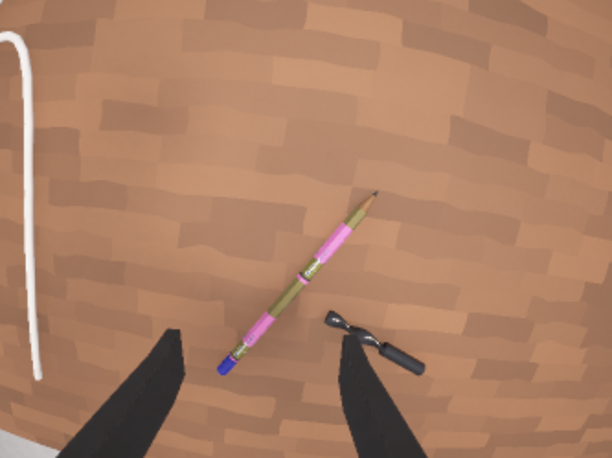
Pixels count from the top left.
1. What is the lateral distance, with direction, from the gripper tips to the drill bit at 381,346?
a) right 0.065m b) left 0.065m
a
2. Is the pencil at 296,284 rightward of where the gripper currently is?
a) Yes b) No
a
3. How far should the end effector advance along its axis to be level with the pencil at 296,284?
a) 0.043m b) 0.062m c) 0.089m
b
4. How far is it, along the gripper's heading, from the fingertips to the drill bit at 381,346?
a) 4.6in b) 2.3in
b
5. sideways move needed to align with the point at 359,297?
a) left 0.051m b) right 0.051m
b
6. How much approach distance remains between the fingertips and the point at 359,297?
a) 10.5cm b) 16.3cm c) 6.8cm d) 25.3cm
c
